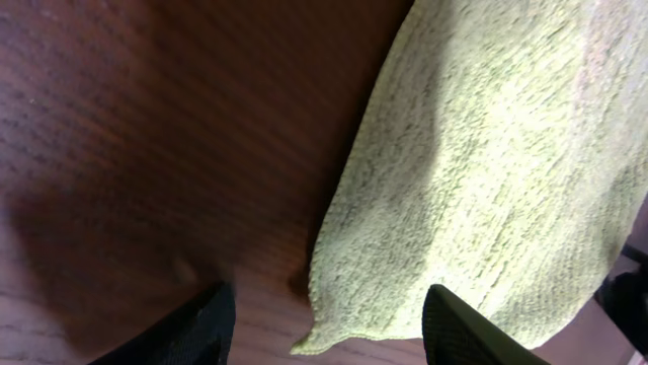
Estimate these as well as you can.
- Where do I need to move, side to side and up and down, to be pointing at the cloth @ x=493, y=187 in centimeters?
- 8.1 cm right and 0.1 cm up
- What advance is still needed to bring the fingertips level with the cloth in centimeters?
- around 7.0 cm
